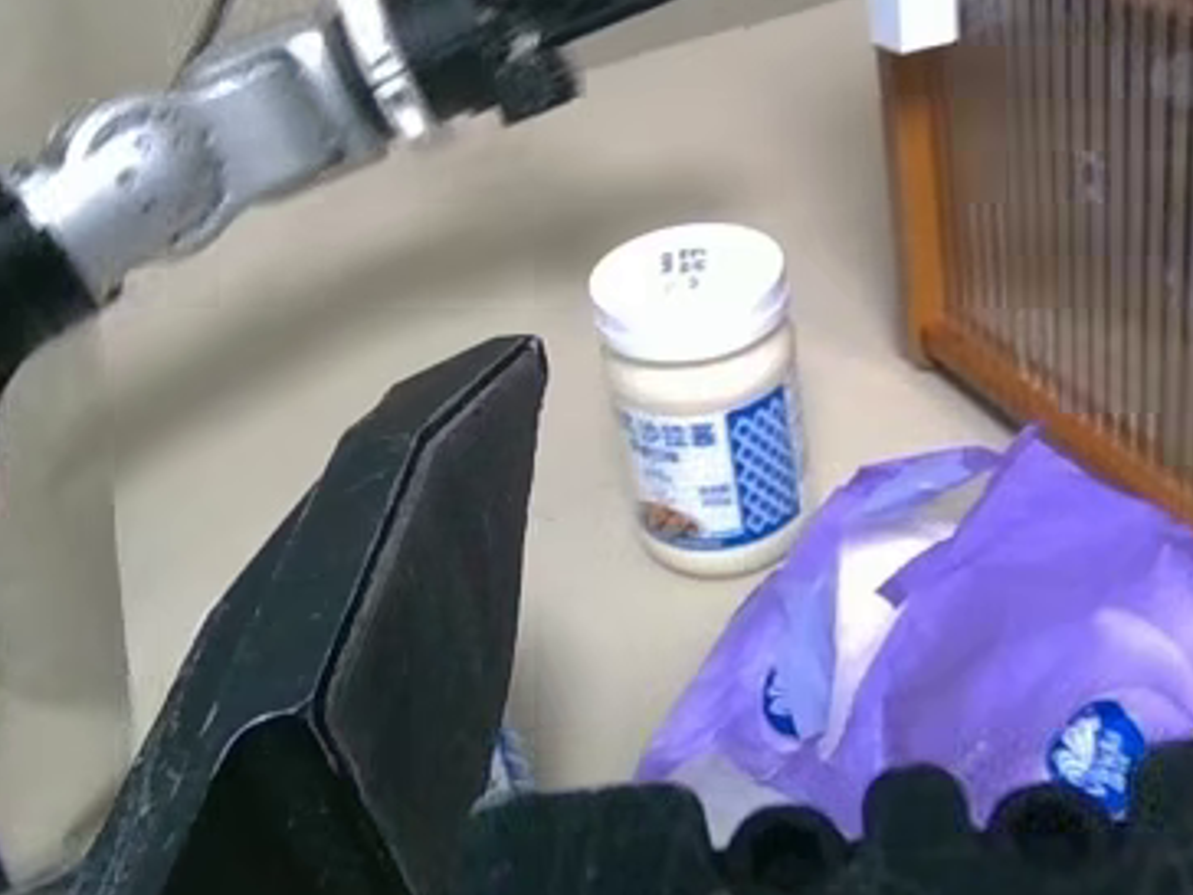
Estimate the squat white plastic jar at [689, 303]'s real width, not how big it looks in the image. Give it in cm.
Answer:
about 4.9cm
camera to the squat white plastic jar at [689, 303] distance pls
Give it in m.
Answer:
about 0.342m
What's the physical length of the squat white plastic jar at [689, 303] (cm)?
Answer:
about 9.9cm
